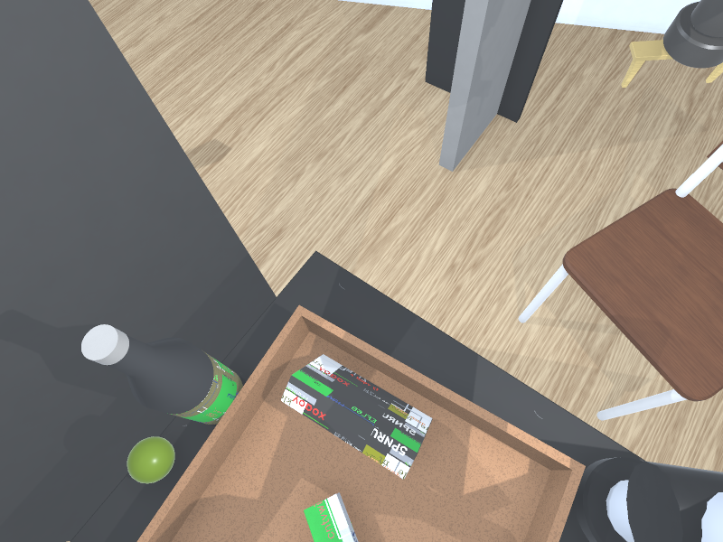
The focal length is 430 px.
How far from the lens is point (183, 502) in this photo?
52.3 centimetres

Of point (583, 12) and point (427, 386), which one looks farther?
point (583, 12)

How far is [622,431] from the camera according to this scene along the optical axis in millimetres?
1343

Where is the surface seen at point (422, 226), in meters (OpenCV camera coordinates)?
(0.240, -0.176, 1.698)

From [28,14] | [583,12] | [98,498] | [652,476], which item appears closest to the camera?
[652,476]

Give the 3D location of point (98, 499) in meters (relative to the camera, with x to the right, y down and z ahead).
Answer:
(-0.704, 0.614, 1.155)

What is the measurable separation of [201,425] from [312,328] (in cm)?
20.6

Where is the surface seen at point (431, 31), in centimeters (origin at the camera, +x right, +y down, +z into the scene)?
(29.1, -99.7, 179.0)

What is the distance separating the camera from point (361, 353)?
1.921 feet

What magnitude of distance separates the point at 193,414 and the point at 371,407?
0.21 meters

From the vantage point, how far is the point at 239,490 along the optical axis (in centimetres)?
56.8

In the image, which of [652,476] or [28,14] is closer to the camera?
[652,476]

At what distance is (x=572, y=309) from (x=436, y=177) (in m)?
0.73

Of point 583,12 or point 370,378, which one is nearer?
point 370,378

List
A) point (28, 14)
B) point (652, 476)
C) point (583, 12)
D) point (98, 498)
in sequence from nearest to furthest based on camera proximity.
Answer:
point (652, 476)
point (28, 14)
point (98, 498)
point (583, 12)

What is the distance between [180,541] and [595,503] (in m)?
0.51

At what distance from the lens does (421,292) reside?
1.58 meters

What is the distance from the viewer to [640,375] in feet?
4.63

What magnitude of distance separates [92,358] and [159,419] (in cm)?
98.2

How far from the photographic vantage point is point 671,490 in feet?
1.23

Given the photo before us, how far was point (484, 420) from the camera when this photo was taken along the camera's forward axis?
1.714ft

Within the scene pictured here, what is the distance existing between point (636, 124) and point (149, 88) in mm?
2260

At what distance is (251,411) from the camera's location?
0.59 metres
